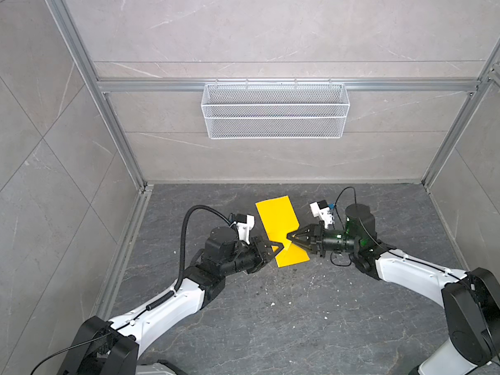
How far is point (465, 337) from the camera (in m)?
0.47
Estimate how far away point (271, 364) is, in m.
0.80
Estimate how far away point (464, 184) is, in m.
1.06
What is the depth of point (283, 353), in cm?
82.0
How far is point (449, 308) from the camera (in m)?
0.48
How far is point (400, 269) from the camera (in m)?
0.60
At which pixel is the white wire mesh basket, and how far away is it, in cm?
(314, 114), 90.4 cm
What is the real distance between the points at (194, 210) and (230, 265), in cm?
15.5
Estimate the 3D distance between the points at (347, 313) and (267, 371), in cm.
27.9
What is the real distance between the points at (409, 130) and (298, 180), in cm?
45.7
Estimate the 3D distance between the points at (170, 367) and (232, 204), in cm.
63.1
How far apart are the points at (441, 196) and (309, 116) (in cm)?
69.0
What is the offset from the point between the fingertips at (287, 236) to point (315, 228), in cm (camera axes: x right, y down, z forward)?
6.6, -2.7, -6.7
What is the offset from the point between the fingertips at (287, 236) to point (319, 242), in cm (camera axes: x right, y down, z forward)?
7.3, 0.6, -8.3
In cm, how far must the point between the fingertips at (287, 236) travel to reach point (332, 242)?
12.5
